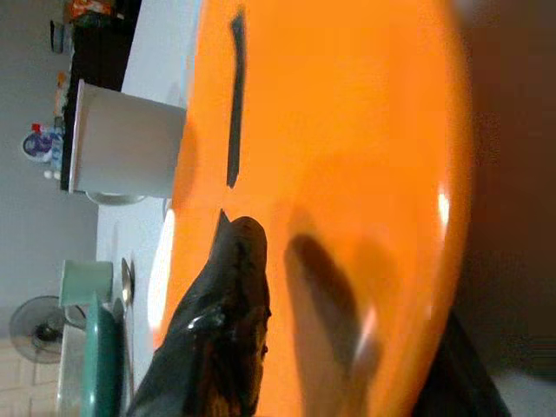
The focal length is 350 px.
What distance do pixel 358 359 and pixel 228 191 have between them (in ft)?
0.344

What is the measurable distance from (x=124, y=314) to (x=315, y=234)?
46.7cm

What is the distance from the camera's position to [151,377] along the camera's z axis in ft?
0.188

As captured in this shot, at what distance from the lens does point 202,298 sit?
6.5 centimetres

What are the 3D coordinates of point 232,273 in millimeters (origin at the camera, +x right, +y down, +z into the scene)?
(-9, 13, 70)

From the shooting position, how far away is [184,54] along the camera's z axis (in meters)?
0.329

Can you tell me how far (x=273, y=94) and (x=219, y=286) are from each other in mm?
78

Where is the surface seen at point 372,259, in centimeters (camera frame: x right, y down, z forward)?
(1.9, 1.1, 7.1)

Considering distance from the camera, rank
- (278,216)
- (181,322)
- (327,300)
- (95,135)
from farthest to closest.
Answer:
(95,135)
(278,216)
(327,300)
(181,322)

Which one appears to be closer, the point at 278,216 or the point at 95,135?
the point at 278,216

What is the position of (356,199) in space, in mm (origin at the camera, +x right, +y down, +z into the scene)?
(17, -1, 78)

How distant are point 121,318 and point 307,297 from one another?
1.564ft

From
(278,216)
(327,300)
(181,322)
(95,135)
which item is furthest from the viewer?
(95,135)

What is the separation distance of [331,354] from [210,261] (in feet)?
0.114

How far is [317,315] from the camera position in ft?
0.290

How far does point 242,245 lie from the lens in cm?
7.6

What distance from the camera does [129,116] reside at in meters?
0.256

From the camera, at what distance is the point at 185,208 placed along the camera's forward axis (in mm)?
250

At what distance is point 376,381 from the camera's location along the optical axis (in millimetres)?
64

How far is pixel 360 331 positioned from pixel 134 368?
414 millimetres

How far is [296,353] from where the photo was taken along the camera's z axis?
0.311ft

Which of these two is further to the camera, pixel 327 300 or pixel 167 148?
pixel 167 148

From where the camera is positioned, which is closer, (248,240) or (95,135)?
(248,240)
